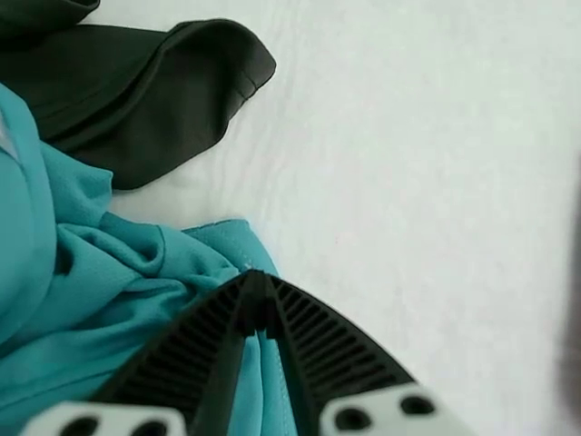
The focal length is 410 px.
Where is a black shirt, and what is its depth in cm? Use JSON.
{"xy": [136, 82], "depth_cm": 15.2}
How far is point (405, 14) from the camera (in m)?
0.187
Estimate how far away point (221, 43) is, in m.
0.153
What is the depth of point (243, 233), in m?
0.157
